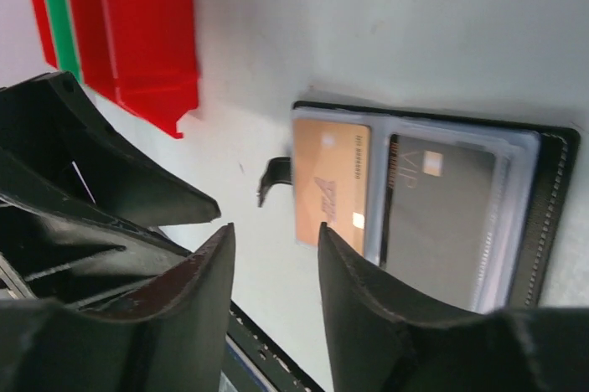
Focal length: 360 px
Which way do you shift the gripper sideways to widen the gap between it and the dark grey credit card? -> Left
To align with the stationary gripper, must the black card holder near 556,153 move right? -> No
